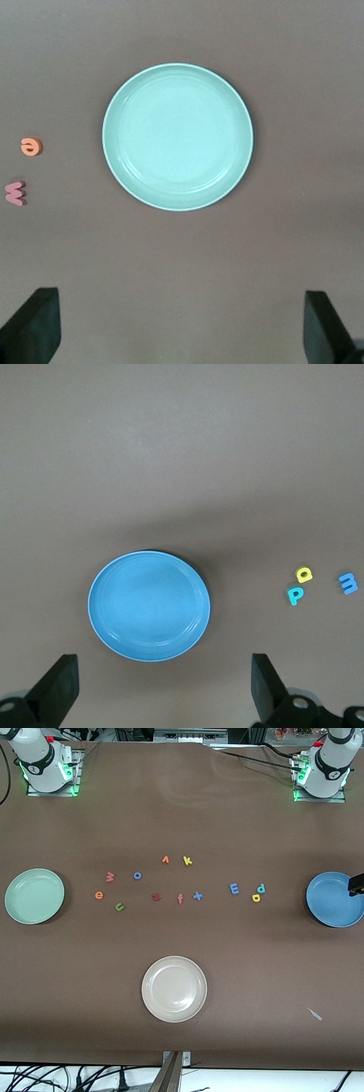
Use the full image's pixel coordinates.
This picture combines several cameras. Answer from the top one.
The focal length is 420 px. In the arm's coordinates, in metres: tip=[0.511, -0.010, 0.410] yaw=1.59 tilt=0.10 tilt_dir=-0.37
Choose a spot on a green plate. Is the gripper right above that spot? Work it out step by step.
Green plate: at (178, 136)
Spot straight below the gripper: (213, 131)
Gap right in the image ~ -0.046 m
Gap up in the image ~ -0.008 m
Image right, in the arm's axes = (cos(yaw), sin(yaw)) = (cos(1.59), sin(1.59)) = (-0.019, 1.000)
Image up, in the arm's axes = (-sin(yaw), cos(yaw)) = (-1.000, -0.019)
Move = gap right * image right + gap up * image up = -0.046 * (-0.019, 1.000) + (-0.008) * (-1.000, -0.019) = (0.009, -0.046) m
New position = tip + move = (0.511, -0.010) + (0.009, -0.046) = (0.520, -0.056) m
Distance to move = sqrt(0.009**2 + (-0.046)**2) = 0.047 m
Lined up (within 0.02 m)? 0.047 >= 0.02, so no
